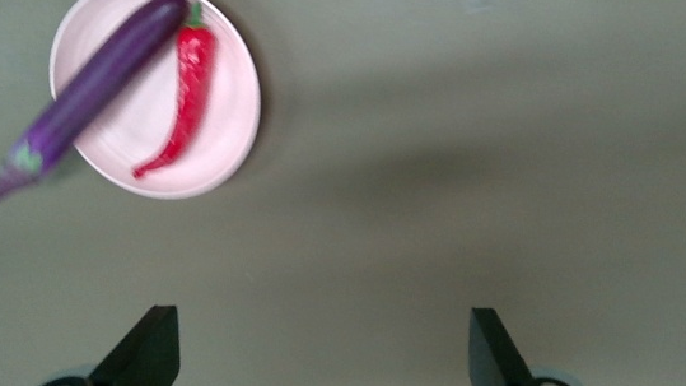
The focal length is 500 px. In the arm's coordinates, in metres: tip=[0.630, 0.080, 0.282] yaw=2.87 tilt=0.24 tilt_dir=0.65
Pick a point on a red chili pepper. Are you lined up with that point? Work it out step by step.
Red chili pepper: pixel (196, 42)
Spot straight below the gripper: (392, 111)
Offset right in the image ≈ -0.164 m
Offset up in the image ≈ 0.066 m
Image right, in the arm's axes = (cos(yaw), sin(yaw)) = (cos(2.87), sin(2.87)) = (-0.963, 0.268)
Image up, in the arm's axes = (-sin(yaw), cos(yaw)) = (-0.268, -0.963)
Move = offset right × image right + offset up × image up = -0.164 × (-0.963, 0.268) + 0.066 × (-0.268, -0.963) = (0.140, -0.108) m
Target = tip + move = (0.630, 0.080) + (0.140, -0.108) = (0.770, -0.028) m
Length of the move = √(0.140² + (-0.108)²) = 0.177 m
Lined up (within 0.02 m)? 0.177 ≥ 0.02, so no
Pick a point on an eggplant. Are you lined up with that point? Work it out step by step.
Eggplant: pixel (154, 23)
Spot straight below the gripper: (392, 111)
Offset right in the image ≈ -0.196 m
Offset up in the image ≈ 0.082 m
Image right, in the arm's axes = (cos(yaw), sin(yaw)) = (cos(2.87), sin(2.87)) = (-0.963, 0.268)
Image up, in the arm's axes = (-sin(yaw), cos(yaw)) = (-0.268, -0.963)
Move = offset right × image right + offset up × image up = -0.196 × (-0.963, 0.268) + 0.082 × (-0.268, -0.963) = (0.167, -0.131) m
Target = tip + move = (0.630, 0.080) + (0.167, -0.131) = (0.797, -0.051) m
Length of the move = √(0.167² + (-0.131)²) = 0.212 m
Lined up (within 0.02 m)? 0.212 ≥ 0.02, so no
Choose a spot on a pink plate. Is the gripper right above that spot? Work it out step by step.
Pink plate: pixel (126, 136)
Spot straight below the gripper: (392, 111)
Offset right in the image ≈ -0.256 m
Offset up in the image ≈ -0.026 m
Image right, in the arm's axes = (cos(yaw), sin(yaw)) = (cos(2.87), sin(2.87)) = (-0.963, 0.268)
Image up, in the arm's axes = (-sin(yaw), cos(yaw)) = (-0.268, -0.963)
Move = offset right × image right + offset up × image up = -0.256 × (-0.963, 0.268) + (-0.026) × (-0.268, -0.963) = (0.253, -0.044) m
Target = tip + move = (0.630, 0.080) + (0.253, -0.044) = (0.883, 0.036) m
Length of the move = √(0.253² + (-0.044)²) = 0.257 m
Lined up (within 0.02 m)? 0.257 ≥ 0.02, so no
